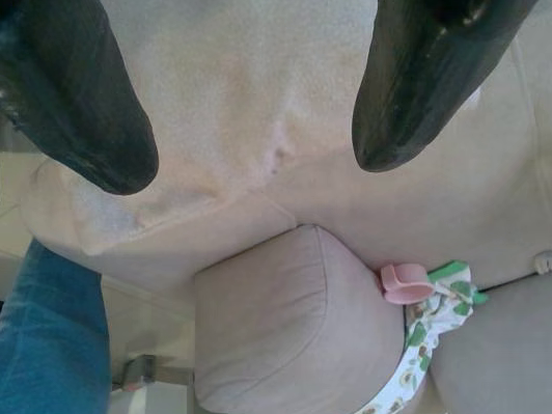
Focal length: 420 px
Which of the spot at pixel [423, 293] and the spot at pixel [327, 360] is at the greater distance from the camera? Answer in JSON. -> {"answer": "spot at pixel [423, 293]"}
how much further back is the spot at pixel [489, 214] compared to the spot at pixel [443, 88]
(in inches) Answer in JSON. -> {"answer_in": 19.2}
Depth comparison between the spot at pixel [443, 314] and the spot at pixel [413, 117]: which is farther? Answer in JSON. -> {"answer": "spot at pixel [443, 314]"}
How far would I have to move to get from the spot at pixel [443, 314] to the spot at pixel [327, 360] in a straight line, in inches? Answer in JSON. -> {"answer_in": 12.9}
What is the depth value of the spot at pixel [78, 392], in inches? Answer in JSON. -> {"answer_in": 26.2}
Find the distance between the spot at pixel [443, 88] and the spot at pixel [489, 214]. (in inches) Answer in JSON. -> {"answer_in": 21.9}
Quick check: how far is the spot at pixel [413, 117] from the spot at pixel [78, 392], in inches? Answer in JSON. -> {"answer_in": 29.4}
